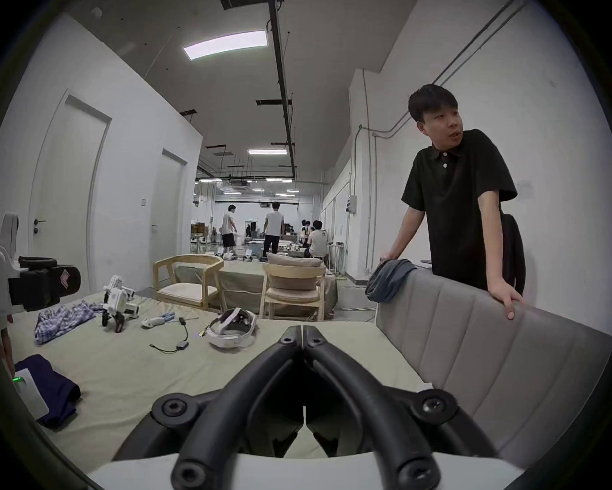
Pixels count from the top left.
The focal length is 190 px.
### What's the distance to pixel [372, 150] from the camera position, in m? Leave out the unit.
3.558

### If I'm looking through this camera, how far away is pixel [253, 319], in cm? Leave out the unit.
85.8

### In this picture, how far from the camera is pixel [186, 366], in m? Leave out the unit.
0.491

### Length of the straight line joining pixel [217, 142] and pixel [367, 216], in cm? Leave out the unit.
752.0

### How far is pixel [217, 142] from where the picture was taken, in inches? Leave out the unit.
282.3

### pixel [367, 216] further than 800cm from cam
No

